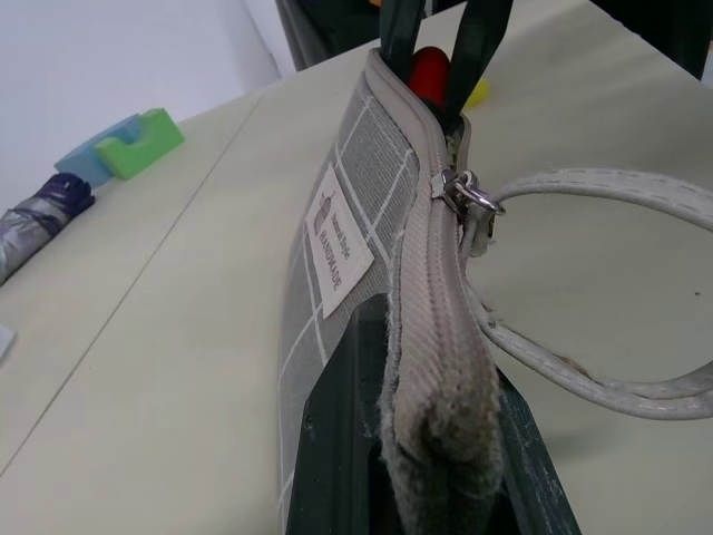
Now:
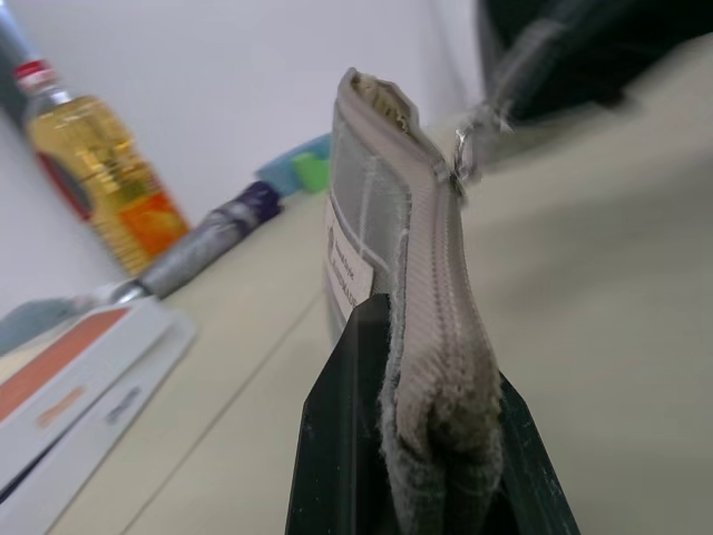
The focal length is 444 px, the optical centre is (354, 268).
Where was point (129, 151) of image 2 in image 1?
out of view
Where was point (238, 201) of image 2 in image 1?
[40, 197]
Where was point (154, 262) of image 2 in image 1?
out of view
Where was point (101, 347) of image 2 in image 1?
out of view
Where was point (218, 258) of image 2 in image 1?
[28, 260]
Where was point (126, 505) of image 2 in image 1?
out of view
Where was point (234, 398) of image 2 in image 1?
[70, 377]
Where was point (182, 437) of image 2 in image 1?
[18, 427]
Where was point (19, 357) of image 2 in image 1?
out of view
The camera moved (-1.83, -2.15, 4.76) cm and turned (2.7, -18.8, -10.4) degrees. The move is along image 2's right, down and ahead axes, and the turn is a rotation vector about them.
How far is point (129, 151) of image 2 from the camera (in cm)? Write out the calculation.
In image 1: out of view, so can't triangulate
Estimated depth ≈ 54.0 cm
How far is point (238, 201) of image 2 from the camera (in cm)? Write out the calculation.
In image 1: (40, 197)
Lens distortion: small
With the camera's turn undone = (40, 197) rotated by (-2.7, 18.8, 10.4) degrees = (236, 192)
Shift in y = 192 - 201 = -9 px, too small to triangulate
Estimated depth ≈ 56.4 cm
